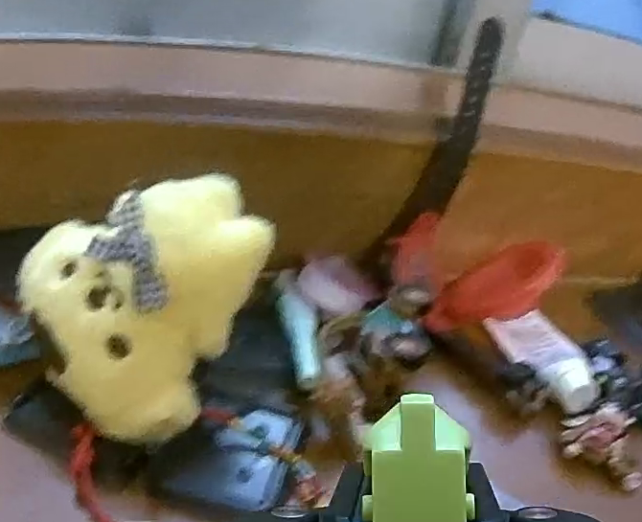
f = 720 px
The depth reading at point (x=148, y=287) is two hundred fifty millimetres.
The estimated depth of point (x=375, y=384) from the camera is two hundred ninety-six millimetres.
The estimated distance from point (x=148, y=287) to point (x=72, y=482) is seventy-nine millimetres.
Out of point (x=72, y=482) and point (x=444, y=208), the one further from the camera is point (x=444, y=208).
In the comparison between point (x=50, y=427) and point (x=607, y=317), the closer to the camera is point (x=50, y=427).
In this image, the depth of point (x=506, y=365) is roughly three hundred forty millimetres.
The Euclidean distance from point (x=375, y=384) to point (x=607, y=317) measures one hundred ninety-three millimetres.
